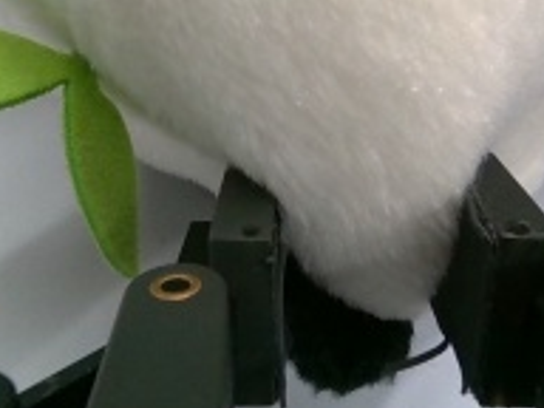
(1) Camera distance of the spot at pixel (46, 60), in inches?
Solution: 3.9 inches or so.
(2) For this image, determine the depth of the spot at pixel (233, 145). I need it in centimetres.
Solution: 9.1 centimetres from the camera.
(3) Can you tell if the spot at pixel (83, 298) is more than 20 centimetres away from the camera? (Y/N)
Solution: N
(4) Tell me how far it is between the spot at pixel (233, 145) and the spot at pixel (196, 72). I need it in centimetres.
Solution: Approximately 1.2 centimetres.
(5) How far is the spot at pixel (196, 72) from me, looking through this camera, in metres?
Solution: Looks like 0.086 metres.
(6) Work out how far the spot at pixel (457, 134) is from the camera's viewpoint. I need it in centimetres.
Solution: Close to 8.4 centimetres.
